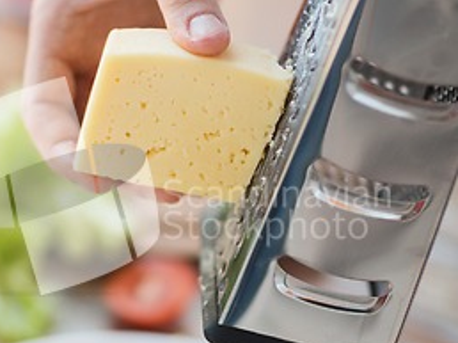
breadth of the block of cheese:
3 in
